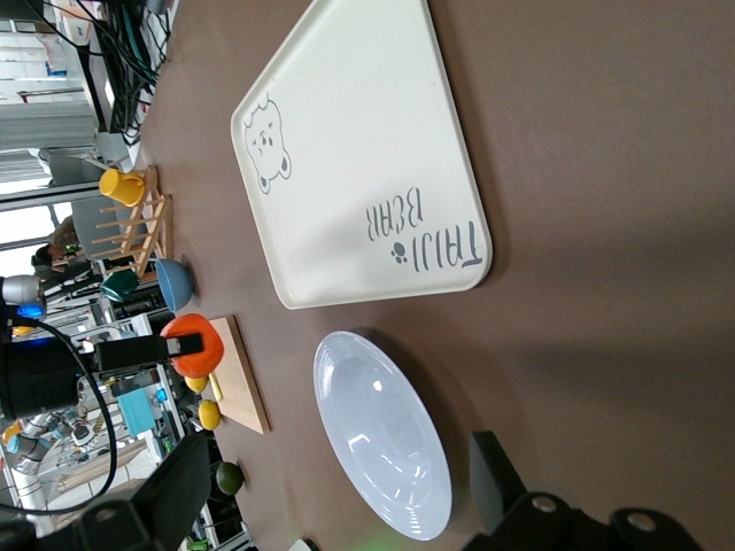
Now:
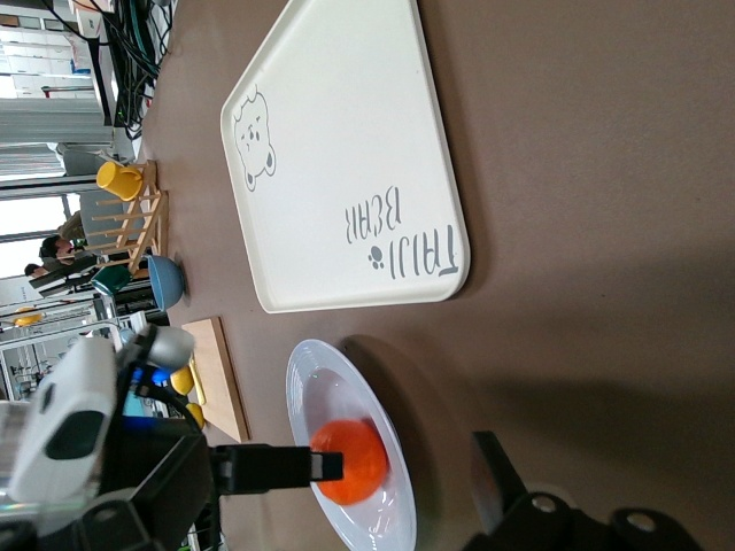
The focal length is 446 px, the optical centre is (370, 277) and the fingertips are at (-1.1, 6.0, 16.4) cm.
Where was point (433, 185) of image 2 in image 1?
[454, 185]
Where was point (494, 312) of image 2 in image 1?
[516, 298]
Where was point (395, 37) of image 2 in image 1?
[412, 53]
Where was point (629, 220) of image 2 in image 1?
[637, 213]
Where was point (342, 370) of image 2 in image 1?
[371, 357]
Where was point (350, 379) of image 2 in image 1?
[380, 365]
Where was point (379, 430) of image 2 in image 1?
[411, 409]
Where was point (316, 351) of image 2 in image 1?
[344, 342]
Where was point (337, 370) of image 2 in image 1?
[365, 358]
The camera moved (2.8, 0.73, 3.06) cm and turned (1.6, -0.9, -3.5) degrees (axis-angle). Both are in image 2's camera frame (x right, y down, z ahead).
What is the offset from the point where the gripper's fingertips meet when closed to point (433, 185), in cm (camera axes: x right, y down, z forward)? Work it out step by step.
Match in image 1: (454, 185)
Lens distortion: small
Corrected for the turn = (454, 185) rotated by (-1.6, 0.9, 3.5) degrees = (466, 203)
Parallax in x = 466 − 433 = 33 px
Pixels from centre = 466 − 370 = 96 px
Depth = (focal length × move right − pixels from centre × move ahead) ÷ parallax = (446 × 2.8 − 96 × 3.06) ÷ 33 = (1248.8 − 293.76) ÷ 33 = 955.04 ÷ 33 = 28.9 cm
Right of the camera = (x − centre x) × depth ÷ focal length = (433 − 370) × 28.9 ÷ 446 = 4.1 cm
Down from the camera = (y − centre y) × depth ÷ focal length = (185 − 277) × 28.9 ÷ 446 = -6.0 cm
From the fingertips = (right, down, depth) − fingertips = (4.1, -6.0, 28.9) − (-1.1, 6.0, 16.4) = (5.2, -12.0, 12.5) cm
If I closed now, would that point be between the fingertips? no
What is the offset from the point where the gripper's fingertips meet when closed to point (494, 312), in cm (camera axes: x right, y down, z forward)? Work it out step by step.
Match in image 1: (516, 298)
Lens distortion: small
Corrected for the turn = (516, 298) rotated by (-1.6, 0.9, 3.5) degrees = (522, 320)
Parallax in x = 522 − 494 = 28 px
Pixels from centre = 522 − 370 = 152 px
Depth = (focal length × move right − pixels from centre × move ahead) ÷ parallax = (446 × 2.8 − 152 × 3.06) ÷ 28 = (1248.8 − 465.12) ÷ 28 = 783.68 ÷ 28 = 28.0 cm
Right of the camera = (x − centre x) × depth ÷ focal length = (494 − 370) × 28.0 ÷ 446 = 7.8 cm
Down from the camera = (y − centre y) × depth ÷ focal length = (312 − 277) × 28.0 ÷ 446 = 2.2 cm
From the fingertips = (right, down, depth) − fingertips = (7.8, 2.2, 28.0) − (-1.1, 6.0, 16.4) = (8.9, -3.8, 11.6) cm
If I closed now, would that point be between the fingertips? no
